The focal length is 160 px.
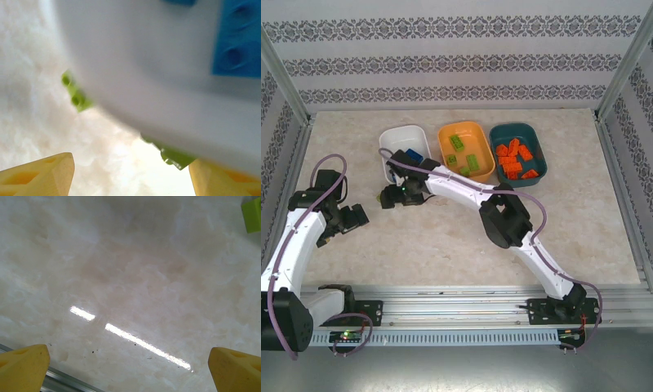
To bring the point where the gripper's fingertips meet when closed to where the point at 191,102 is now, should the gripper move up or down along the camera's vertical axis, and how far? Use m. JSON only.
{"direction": "up", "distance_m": 0.033}

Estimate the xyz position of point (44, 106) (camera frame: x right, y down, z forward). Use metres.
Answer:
(-0.090, 0.007, 0.167)

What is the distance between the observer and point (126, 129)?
0.417 ft

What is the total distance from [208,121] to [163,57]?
1.88 inches

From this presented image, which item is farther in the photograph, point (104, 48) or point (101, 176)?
point (101, 176)

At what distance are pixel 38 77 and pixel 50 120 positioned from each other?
46 mm

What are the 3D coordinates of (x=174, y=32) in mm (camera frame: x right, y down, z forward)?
(27, -40, 97)

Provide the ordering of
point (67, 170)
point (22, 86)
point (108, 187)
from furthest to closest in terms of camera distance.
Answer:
1. point (22, 86)
2. point (108, 187)
3. point (67, 170)

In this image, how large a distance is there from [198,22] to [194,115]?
5.4cm

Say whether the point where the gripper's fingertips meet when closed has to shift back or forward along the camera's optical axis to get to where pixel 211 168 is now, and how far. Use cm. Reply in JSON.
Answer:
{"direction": "back", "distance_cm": 2.3}

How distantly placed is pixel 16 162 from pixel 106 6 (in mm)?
227

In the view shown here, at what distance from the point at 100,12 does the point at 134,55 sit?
0.04m

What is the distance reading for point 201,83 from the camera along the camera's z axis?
0.313 ft

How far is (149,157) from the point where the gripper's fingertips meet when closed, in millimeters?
33

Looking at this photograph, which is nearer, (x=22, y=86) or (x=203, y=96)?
(x=203, y=96)

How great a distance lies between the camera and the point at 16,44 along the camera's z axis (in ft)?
0.56

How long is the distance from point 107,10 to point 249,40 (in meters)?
0.09

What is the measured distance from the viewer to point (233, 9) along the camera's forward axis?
0.07m

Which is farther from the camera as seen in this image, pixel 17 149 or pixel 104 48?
pixel 17 149

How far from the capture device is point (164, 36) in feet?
0.33

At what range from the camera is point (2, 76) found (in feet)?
0.64

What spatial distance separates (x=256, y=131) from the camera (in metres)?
0.09

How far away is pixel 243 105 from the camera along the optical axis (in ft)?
0.29

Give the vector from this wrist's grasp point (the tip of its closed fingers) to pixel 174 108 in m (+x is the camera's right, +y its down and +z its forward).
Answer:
(0.028, -0.030, 0.010)

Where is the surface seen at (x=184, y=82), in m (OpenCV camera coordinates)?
(0.034, -0.011, 0.100)

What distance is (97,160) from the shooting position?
0.15 meters

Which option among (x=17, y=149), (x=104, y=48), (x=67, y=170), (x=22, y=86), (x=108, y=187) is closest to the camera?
(x=67, y=170)
